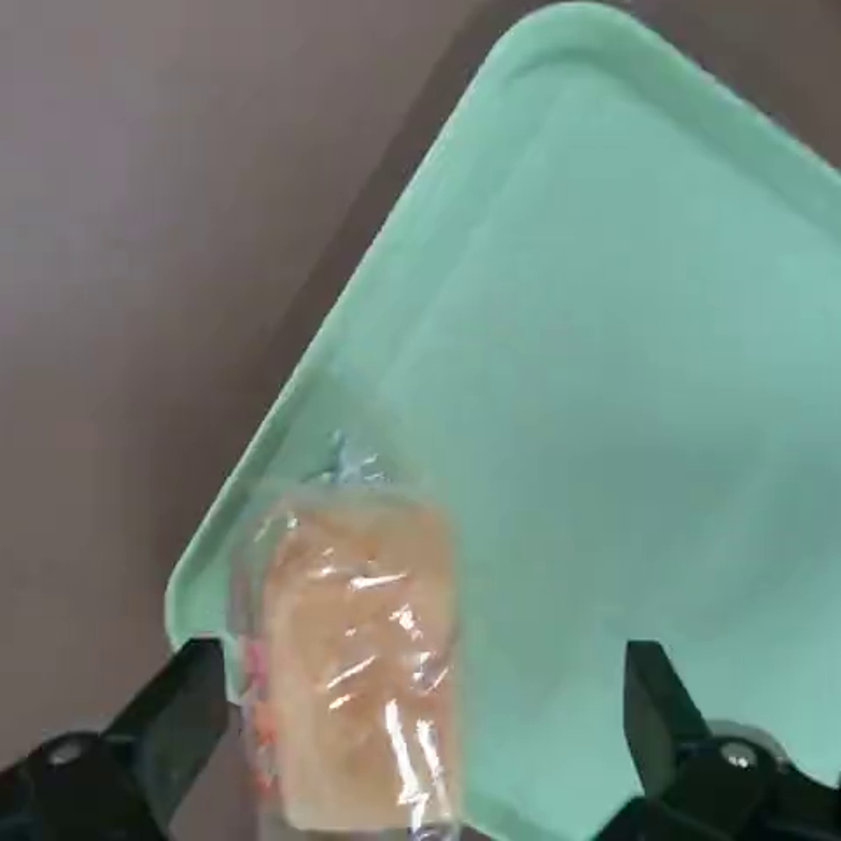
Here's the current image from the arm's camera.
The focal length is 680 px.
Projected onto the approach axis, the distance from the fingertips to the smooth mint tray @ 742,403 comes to 9.8 cm.
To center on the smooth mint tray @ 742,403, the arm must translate right.
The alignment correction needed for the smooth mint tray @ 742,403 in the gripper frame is 10.7 cm right and 4.8 cm up.
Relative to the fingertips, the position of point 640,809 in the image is lower.
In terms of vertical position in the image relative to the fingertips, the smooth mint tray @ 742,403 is further up.
